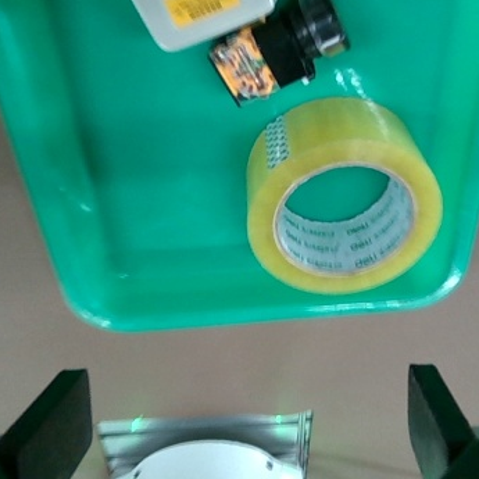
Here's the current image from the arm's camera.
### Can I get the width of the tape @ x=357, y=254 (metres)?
0.107 m

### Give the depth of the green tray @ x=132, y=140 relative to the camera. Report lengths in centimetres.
31.7 cm

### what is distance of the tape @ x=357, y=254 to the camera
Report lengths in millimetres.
339 mm

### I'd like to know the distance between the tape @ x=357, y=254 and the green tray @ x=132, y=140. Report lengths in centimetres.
15.4 cm

